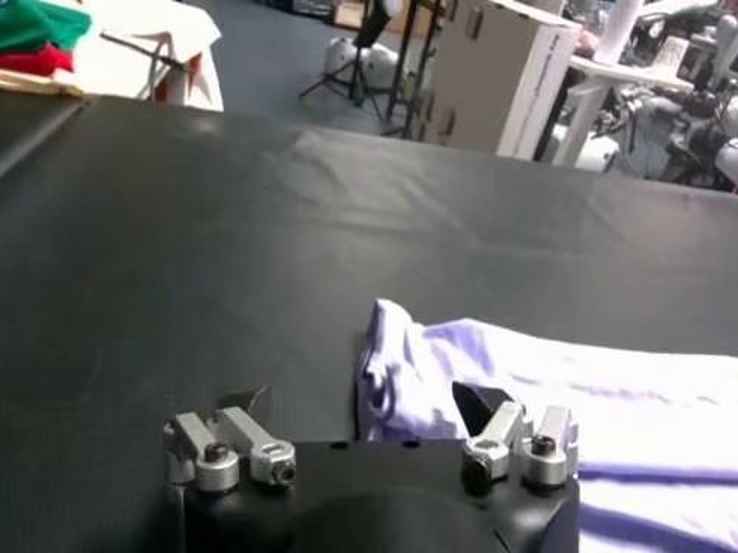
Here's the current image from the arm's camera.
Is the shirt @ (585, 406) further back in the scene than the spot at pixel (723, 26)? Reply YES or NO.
NO.
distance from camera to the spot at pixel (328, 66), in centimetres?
Roughly 364.5 cm.
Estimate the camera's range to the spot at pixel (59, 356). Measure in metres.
Roughly 0.231 m.
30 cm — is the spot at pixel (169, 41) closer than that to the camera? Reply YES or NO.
NO.
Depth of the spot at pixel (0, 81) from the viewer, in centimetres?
Roughly 45.5 cm.
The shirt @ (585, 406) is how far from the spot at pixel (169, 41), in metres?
Roughly 0.730 m.
